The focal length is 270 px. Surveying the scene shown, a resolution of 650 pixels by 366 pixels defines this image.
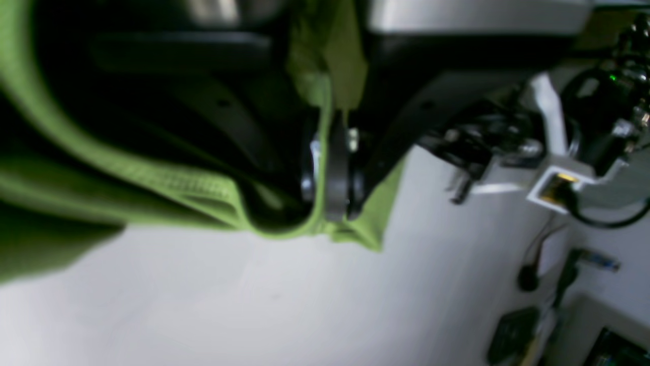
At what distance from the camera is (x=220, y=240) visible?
199mm
